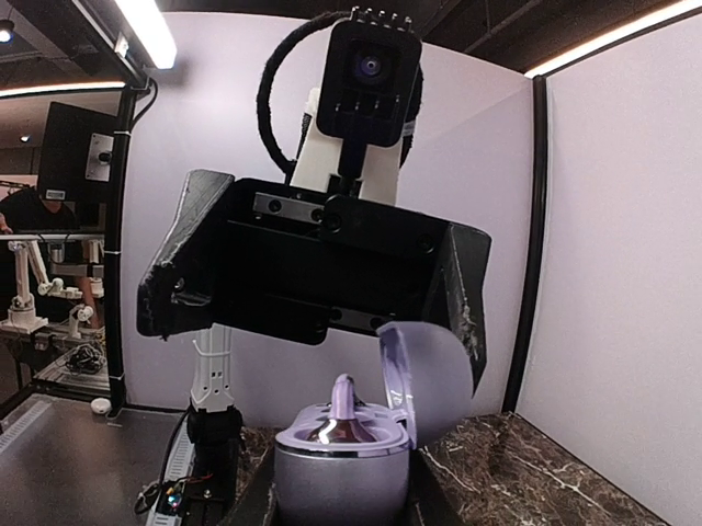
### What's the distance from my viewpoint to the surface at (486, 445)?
73.0 cm

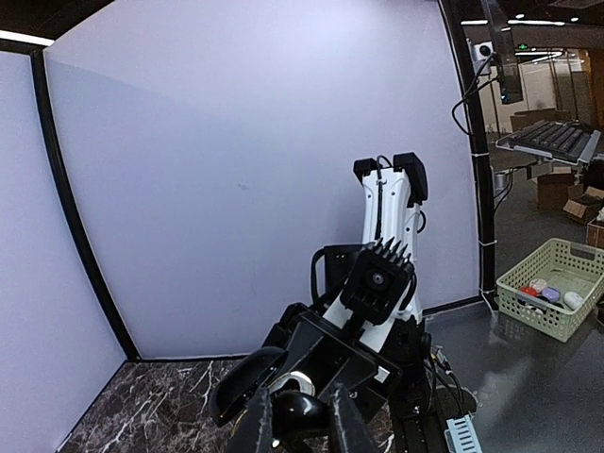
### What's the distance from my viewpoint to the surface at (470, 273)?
69.7 cm

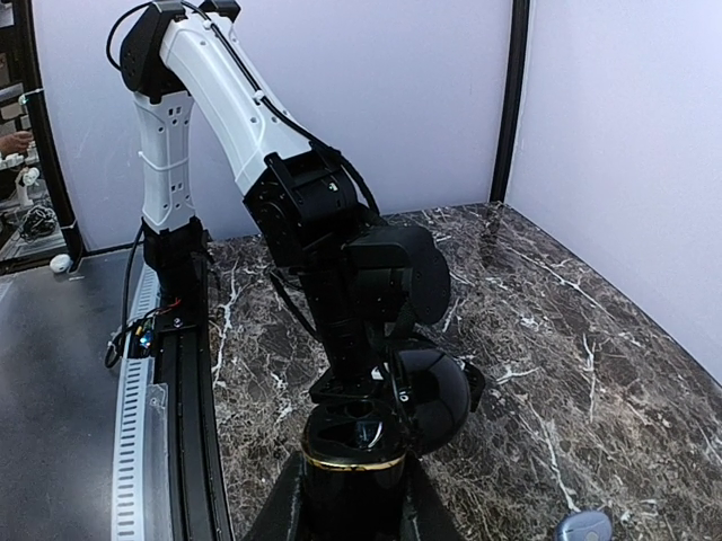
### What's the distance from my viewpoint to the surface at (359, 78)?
71.3 cm

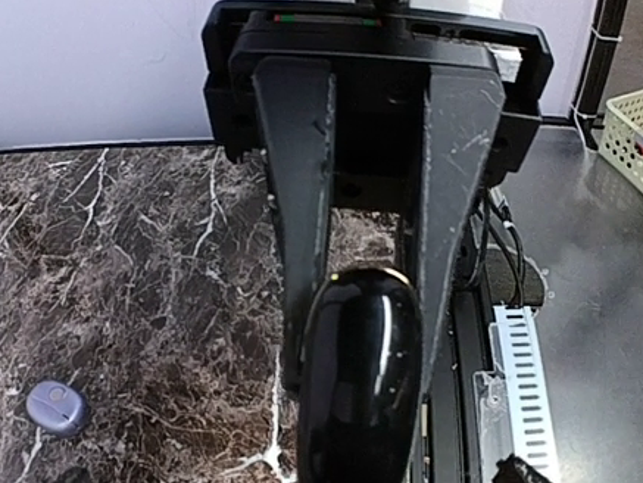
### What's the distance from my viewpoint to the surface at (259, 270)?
52.0 cm

